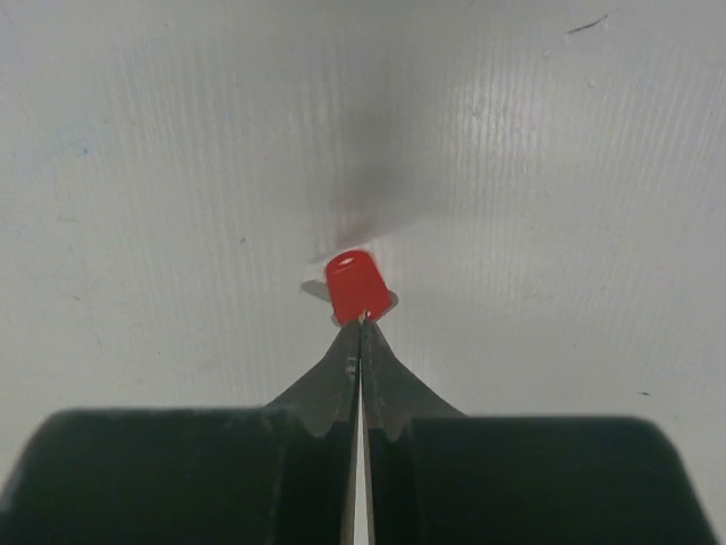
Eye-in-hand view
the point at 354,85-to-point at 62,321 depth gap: 60 mm
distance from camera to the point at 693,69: 163 mm
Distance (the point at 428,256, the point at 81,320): 185 mm
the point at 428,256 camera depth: 202 mm
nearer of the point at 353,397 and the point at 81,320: the point at 353,397
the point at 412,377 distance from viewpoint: 95 mm
